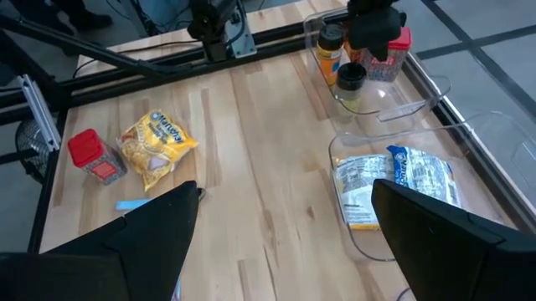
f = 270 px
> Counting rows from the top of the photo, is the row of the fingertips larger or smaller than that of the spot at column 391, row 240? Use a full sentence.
The row number is smaller for the fingertips.
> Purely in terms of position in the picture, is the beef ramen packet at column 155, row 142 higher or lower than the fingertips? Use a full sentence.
The beef ramen packet at column 155, row 142 is higher in the picture.
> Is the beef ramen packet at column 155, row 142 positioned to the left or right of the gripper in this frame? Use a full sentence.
Relative to the gripper, the beef ramen packet at column 155, row 142 is on the left.
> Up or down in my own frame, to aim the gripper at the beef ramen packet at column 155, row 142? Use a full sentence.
For pointing at the beef ramen packet at column 155, row 142, the required vertical shift in the end effector's frame is down.
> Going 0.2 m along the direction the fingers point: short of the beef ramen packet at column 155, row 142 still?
Yes.
